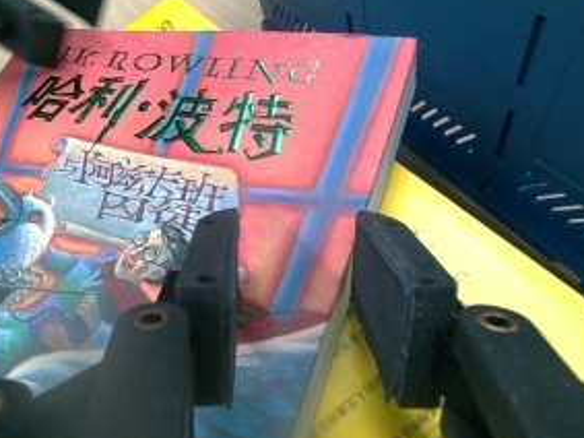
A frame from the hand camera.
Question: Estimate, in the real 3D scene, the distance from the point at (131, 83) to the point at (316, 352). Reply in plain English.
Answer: The real-world distance between the point at (131, 83) and the point at (316, 352) is approximately 12.1 cm.

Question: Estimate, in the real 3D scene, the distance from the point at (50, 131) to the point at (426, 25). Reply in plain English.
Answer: The real-world distance between the point at (50, 131) and the point at (426, 25) is approximately 13.7 cm.

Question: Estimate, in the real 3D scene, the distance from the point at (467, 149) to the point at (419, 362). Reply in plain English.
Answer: The real-world distance between the point at (467, 149) and the point at (419, 362) is approximately 12.8 cm.

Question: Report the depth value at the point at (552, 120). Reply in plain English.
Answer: From where the picture was taken, the point at (552, 120) is about 13.9 cm away.

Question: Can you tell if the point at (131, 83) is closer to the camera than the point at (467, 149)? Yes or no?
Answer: yes

